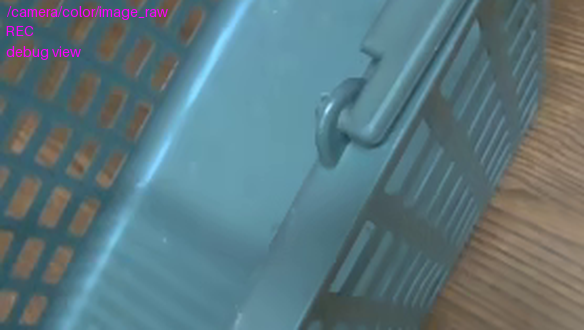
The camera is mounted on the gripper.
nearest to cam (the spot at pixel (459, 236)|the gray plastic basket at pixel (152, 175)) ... The spot at pixel (459, 236).
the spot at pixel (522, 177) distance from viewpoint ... 0.402 metres.
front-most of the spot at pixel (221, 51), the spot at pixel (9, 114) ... The spot at pixel (9, 114).
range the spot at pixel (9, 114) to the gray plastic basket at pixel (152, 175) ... 0.116 metres.
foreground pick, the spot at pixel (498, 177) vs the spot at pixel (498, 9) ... The spot at pixel (498, 9).
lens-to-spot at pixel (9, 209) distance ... 0.432 metres.
